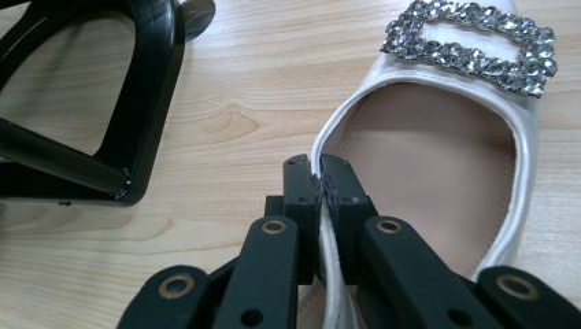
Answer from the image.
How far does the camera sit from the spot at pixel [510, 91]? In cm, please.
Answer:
9.6 cm
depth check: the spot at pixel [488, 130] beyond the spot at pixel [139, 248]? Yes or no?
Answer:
no
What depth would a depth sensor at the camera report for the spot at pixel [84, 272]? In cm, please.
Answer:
18.6 cm
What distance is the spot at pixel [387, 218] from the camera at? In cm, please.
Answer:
7.5 cm
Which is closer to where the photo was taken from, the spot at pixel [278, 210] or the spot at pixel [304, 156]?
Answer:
the spot at pixel [278, 210]
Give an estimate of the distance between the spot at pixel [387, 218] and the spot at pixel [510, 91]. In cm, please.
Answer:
6.4 cm
